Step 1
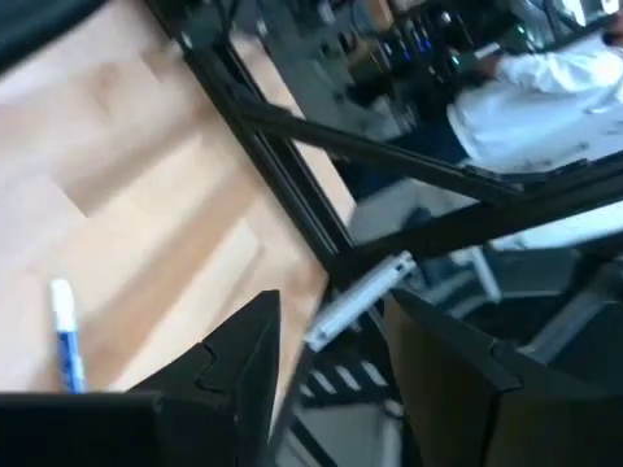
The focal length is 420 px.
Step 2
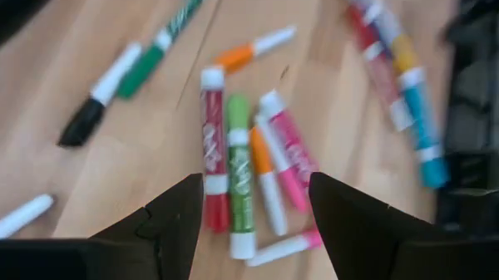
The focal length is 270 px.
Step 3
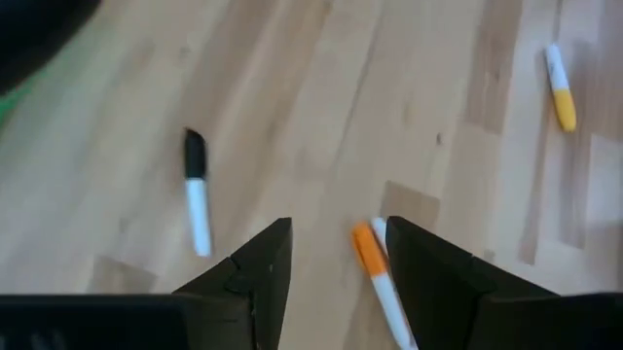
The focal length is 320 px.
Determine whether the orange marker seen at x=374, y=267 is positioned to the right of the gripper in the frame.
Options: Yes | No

Yes

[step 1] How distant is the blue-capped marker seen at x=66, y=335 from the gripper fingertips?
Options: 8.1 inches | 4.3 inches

8.1 inches

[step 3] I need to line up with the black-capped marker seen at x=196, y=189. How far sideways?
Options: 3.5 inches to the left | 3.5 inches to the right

3.5 inches to the left

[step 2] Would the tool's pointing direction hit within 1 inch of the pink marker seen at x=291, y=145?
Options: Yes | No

No

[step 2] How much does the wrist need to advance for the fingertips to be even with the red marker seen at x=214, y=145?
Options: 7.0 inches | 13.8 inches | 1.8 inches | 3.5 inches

3.5 inches

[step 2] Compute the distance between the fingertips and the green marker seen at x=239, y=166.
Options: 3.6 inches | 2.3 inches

3.6 inches

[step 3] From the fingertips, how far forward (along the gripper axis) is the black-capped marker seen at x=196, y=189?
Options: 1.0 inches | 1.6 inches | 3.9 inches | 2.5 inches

3.9 inches

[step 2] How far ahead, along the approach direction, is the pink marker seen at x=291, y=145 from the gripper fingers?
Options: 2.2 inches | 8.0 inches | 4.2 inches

4.2 inches

